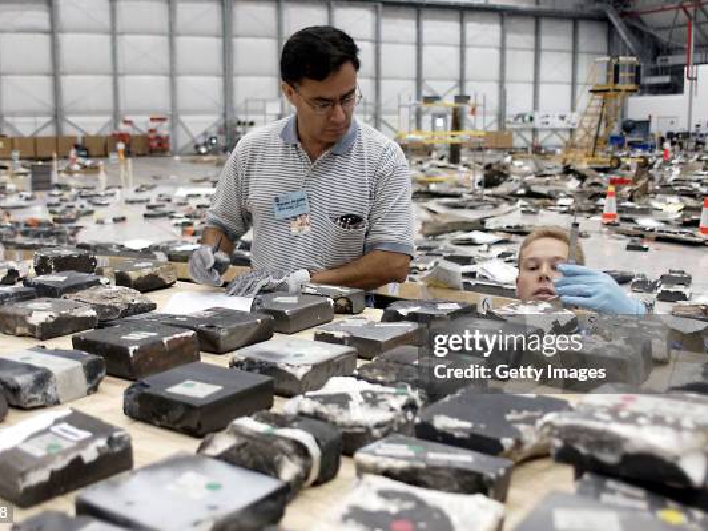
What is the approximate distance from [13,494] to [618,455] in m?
0.78

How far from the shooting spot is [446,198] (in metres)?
9.64

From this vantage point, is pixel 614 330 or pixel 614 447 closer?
pixel 614 447

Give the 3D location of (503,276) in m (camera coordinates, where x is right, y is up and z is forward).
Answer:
(0.83, -0.06, 4.29)

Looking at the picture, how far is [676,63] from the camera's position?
897 inches

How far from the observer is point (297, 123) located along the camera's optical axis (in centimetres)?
285

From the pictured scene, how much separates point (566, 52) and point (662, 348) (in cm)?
2299

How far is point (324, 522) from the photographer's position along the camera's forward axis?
90cm

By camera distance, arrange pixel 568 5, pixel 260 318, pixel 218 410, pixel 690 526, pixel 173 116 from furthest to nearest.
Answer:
pixel 568 5
pixel 173 116
pixel 260 318
pixel 218 410
pixel 690 526

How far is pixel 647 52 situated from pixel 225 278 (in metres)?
23.5

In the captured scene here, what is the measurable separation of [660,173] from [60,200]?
8.97 metres

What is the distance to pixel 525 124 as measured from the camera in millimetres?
21184

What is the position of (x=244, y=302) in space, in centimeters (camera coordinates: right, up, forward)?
(-31, -10, 215)

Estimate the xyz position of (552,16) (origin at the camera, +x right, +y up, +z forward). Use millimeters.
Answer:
(5800, 7257, 22447)

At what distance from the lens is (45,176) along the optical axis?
34.7ft

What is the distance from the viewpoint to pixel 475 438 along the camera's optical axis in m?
1.08

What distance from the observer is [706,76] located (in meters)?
19.6

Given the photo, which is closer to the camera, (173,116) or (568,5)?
(173,116)

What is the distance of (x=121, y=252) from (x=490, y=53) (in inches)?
742

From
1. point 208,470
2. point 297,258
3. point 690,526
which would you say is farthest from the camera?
point 297,258

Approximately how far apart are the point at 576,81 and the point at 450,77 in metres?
4.28

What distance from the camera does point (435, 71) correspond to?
21201 mm

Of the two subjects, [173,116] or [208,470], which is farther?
[173,116]
